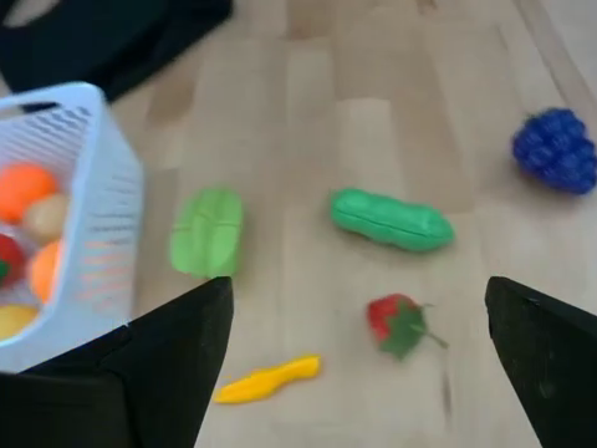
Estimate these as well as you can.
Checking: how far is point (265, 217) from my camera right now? Its depth is about 12 inches.
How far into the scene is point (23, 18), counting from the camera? Estimated at 21 inches.
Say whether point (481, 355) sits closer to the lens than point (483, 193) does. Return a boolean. True
